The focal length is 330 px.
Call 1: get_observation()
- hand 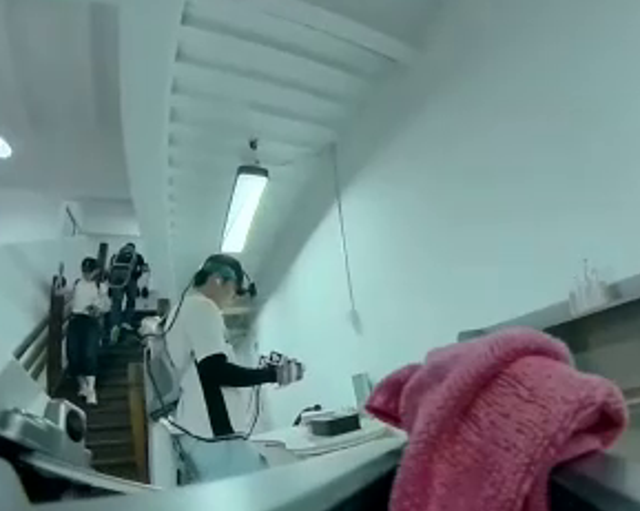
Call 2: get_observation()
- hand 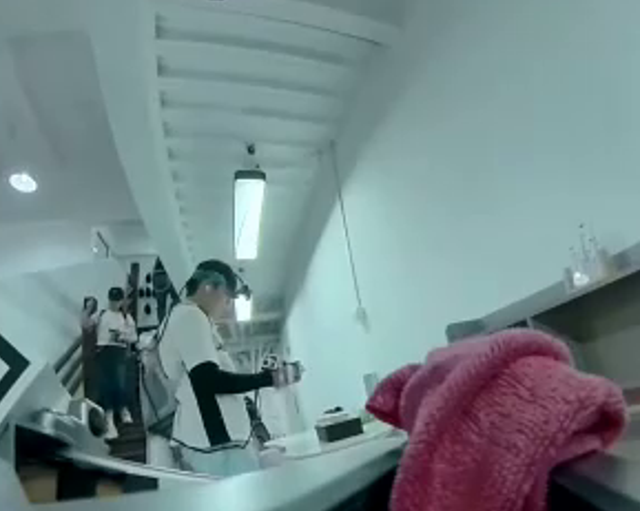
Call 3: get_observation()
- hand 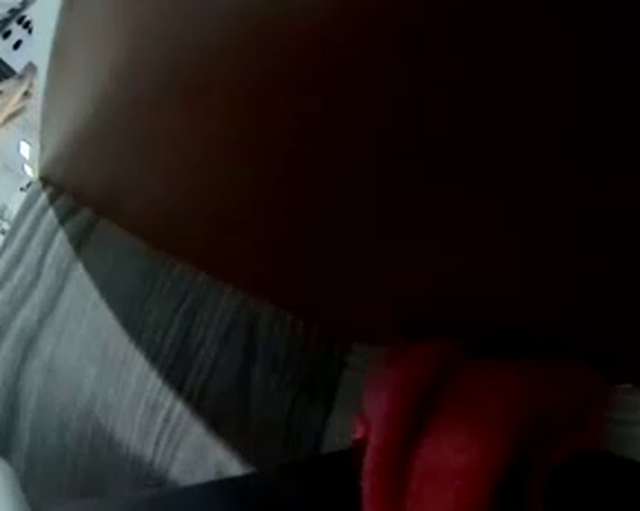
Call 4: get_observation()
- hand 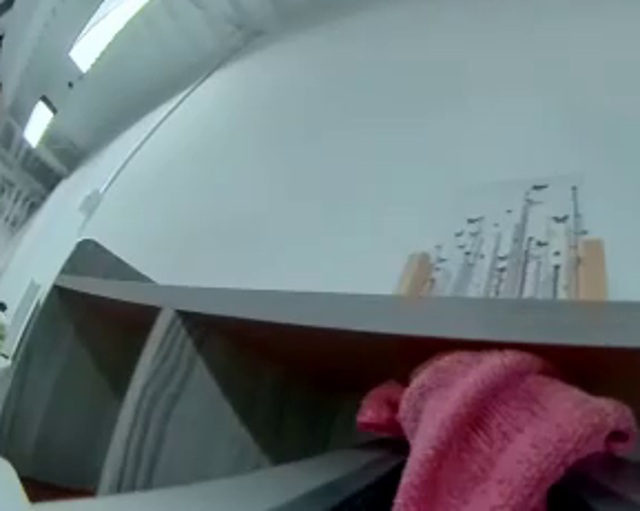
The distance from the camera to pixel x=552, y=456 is 2.2 inches.
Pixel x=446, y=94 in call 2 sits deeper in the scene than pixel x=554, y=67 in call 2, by 17.8 inches.
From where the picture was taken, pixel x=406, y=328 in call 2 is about 53.6 inches away.
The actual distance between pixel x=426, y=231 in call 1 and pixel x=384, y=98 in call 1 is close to 36.7 inches.
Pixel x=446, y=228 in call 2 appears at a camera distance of 41.9 inches.
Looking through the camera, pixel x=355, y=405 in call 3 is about 5.8 inches away.
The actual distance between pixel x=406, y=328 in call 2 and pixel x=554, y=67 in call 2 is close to 43.3 inches.
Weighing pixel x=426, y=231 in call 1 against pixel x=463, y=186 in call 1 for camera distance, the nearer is pixel x=463, y=186 in call 1.
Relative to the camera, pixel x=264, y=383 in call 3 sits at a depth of 5.1 inches.
